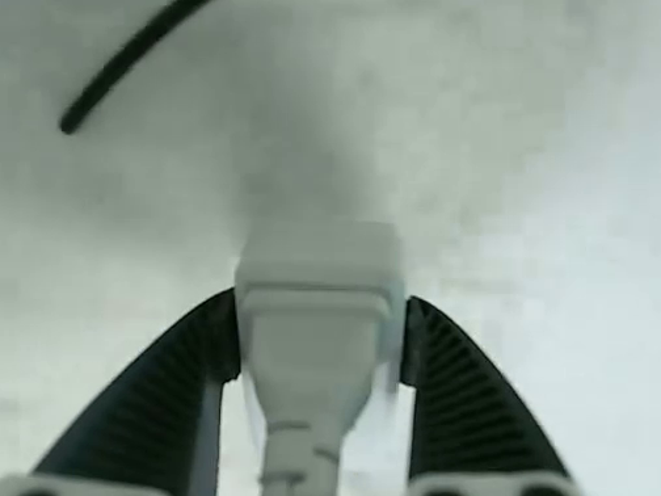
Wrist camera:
The segment joining the matte table at pixel (575, 118) and pixel (22, 97) has a length of 11.1 cm.
The boxy white plastic connector at pixel (316, 267) is at a depth of 10.8 cm.
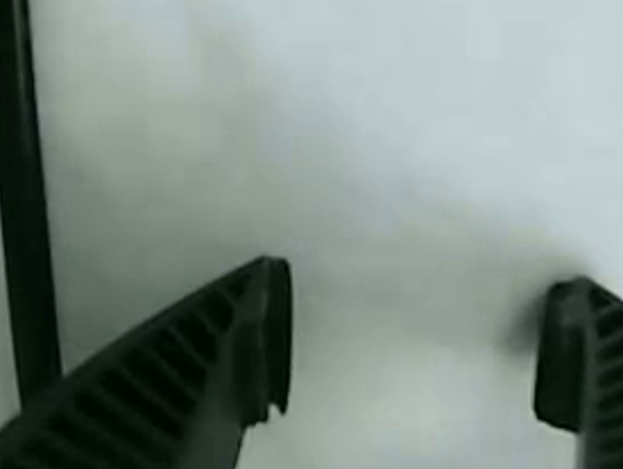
The segment joining pixel (297, 121) and pixel (365, 338) has a length of 3.5 cm.
Pixel (436, 12) is at a depth of 13.3 cm.
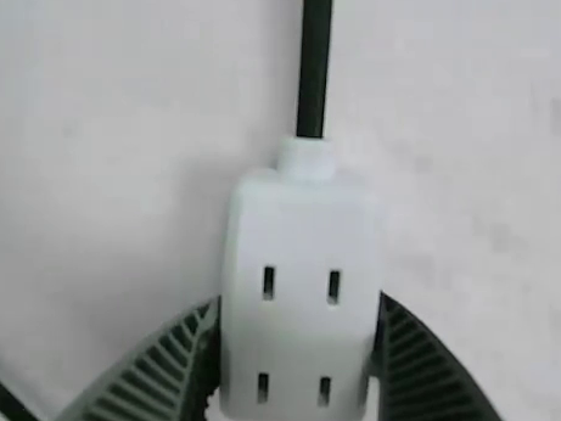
The segment joining pixel (209, 269) and pixel (366, 130) has a length of 4.7 cm.
Pixel (424, 183) is at a depth of 11.7 cm.
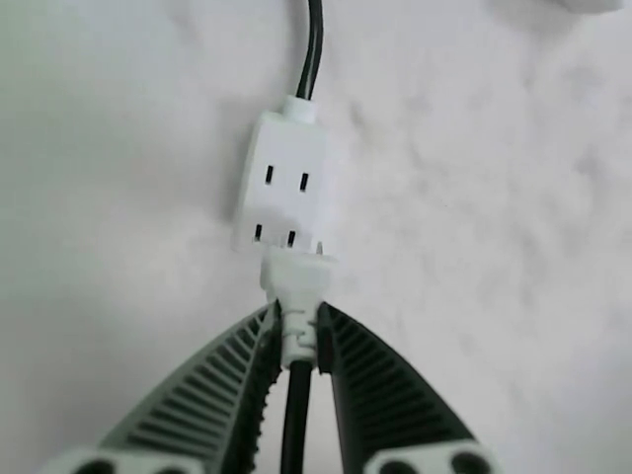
The segment joining the white two-prong plug at pixel (294, 276) and the white outlet block at pixel (281, 189) has a length of 4.9 cm.
The white outlet block at pixel (281, 189) is at a depth of 17.0 cm.
